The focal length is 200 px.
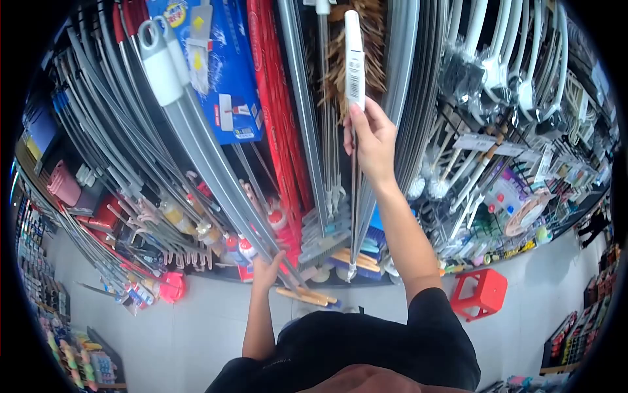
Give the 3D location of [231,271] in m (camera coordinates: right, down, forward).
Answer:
(-0.697, 0.583, 1.418)

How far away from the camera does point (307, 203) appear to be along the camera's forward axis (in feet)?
3.359

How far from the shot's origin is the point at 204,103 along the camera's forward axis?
35.7 centimetres

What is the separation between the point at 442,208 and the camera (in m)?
0.742

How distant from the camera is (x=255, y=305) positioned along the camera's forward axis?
1.390 ft

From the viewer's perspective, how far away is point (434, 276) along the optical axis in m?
0.338

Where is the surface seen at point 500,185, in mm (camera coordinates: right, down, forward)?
(823, -54, 642)

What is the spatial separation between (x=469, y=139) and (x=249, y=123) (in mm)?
460

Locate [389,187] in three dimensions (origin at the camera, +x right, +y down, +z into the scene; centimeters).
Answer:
(10.6, -1.5, 29.4)

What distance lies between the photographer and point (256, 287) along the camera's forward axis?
439 millimetres

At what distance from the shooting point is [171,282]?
1.424 meters

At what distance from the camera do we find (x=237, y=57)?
0.295 meters

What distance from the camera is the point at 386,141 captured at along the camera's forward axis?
26.1 cm

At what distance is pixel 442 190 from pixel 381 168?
0.513 metres
